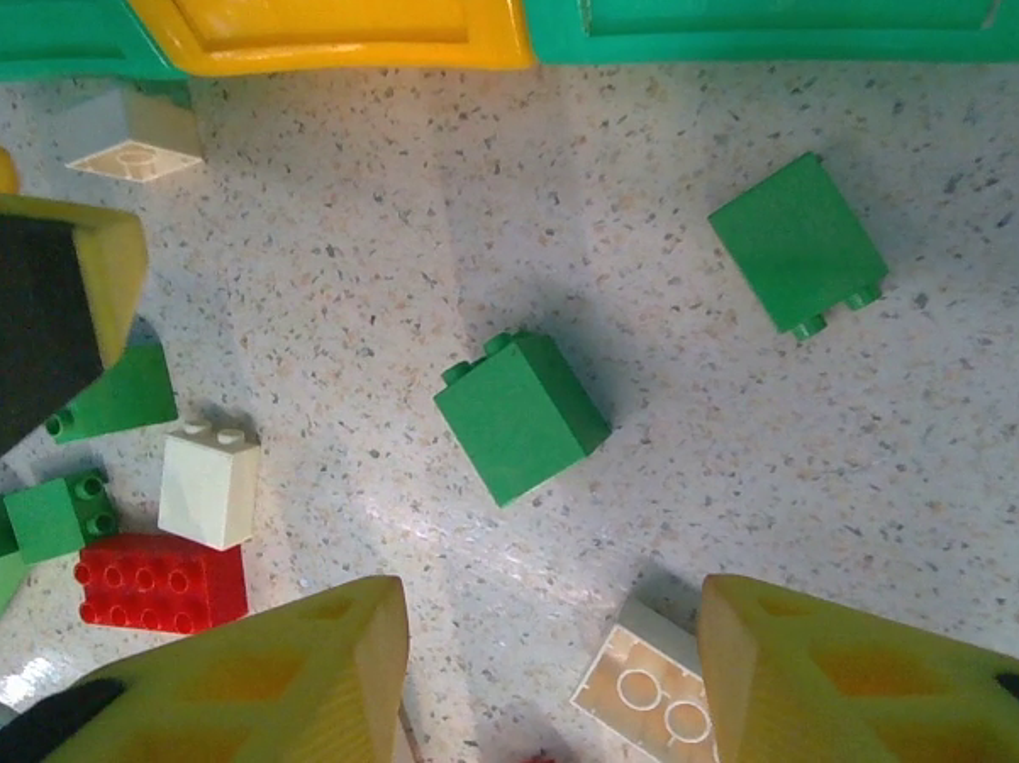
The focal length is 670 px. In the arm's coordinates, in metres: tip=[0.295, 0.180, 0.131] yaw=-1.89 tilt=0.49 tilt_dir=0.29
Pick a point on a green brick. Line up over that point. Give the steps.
Green brick: pixel (517, 412)
Where the gripper would land: (661, 450)
Error right in the image ≈ -0.037 m
Error up in the image ≈ 0.015 m
Image right, in the arm's axes = (cos(yaw), sin(yaw)) = (cos(-1.89), sin(-1.89)) = (-0.314, -0.949)
Image up, in the arm's axes = (-sin(yaw), cos(yaw)) = (0.949, -0.314)
Move = error right × image right + error up × image up = -0.037 × (-0.314, -0.949) + 0.015 × (0.949, -0.314) = (0.026, 0.030) m
Goal = tip + move = (0.295, 0.180) + (0.026, 0.030) = (0.321, 0.210) m
Length of the move = √(0.026² + 0.030²) = 0.040 m
Lined up before the move (within 0.02 m)? 0.040 ≥ 0.02, so no
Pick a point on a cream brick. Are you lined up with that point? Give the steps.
Cream brick: pixel (650, 689)
Where the gripper would land: (661, 450)
Error right in the image ≈ -0.001 m
Error up in the image ≈ -0.068 m
Image right, in the arm's axes = (cos(yaw), sin(yaw)) = (cos(-1.89), sin(-1.89)) = (-0.314, -0.949)
Image up, in the arm's axes = (-sin(yaw), cos(yaw)) = (0.949, -0.314)
Move = error right × image right + error up × image up = -0.001 × (-0.314, -0.949) + (-0.068) × (0.949, -0.314) = (-0.064, 0.022) m
Goal = tip + move = (0.295, 0.180) + (-0.064, 0.022) = (0.231, 0.202) m
Length of the move = √((-0.064)² + 0.022²) = 0.068 m
Lined up (within 0.02 m)? 0.068 ≥ 0.02, so no
